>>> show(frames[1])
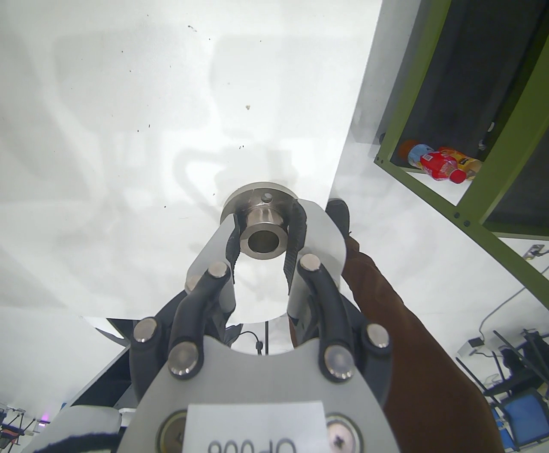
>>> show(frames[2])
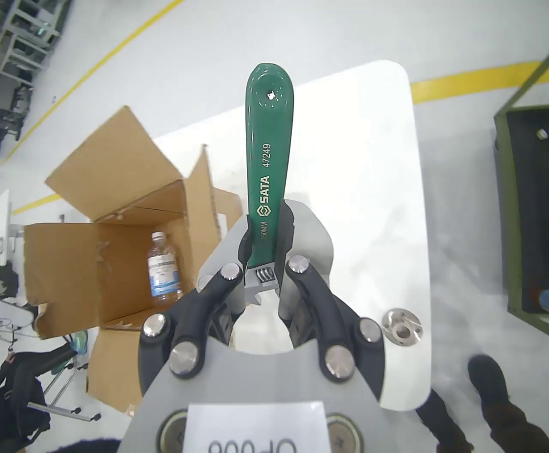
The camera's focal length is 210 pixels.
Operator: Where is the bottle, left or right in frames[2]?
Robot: left
